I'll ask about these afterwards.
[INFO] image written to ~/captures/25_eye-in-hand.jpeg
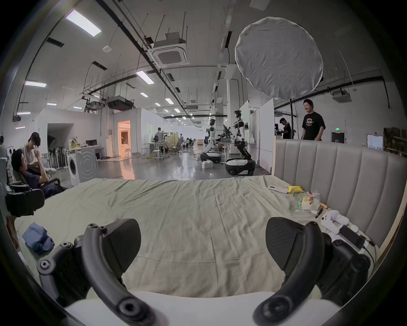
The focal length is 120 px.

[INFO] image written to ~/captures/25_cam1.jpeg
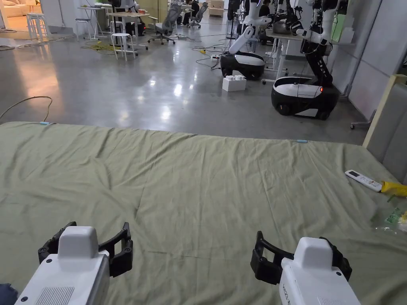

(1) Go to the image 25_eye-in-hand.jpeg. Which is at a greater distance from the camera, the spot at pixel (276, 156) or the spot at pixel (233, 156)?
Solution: The spot at pixel (233, 156)
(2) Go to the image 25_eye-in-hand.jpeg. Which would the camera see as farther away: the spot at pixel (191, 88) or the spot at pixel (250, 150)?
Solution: The spot at pixel (191, 88)
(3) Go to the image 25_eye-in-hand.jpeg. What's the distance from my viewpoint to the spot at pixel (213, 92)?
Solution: 6.67 m
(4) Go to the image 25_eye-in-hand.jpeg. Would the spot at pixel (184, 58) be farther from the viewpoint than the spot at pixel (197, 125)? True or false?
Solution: False
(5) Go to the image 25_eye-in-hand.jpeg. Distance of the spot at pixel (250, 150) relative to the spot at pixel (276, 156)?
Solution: 3.12 m
